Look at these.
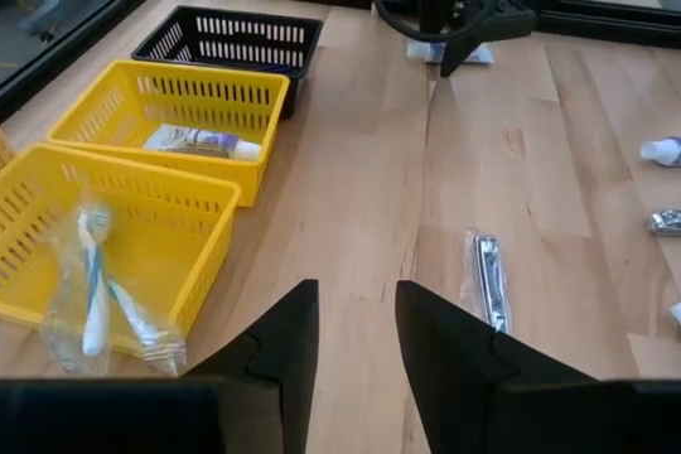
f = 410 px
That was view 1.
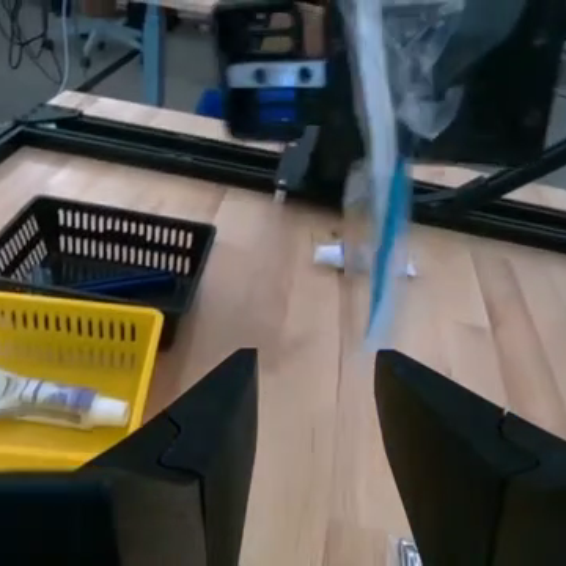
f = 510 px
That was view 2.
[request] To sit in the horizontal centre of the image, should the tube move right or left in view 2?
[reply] right
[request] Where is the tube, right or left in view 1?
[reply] right
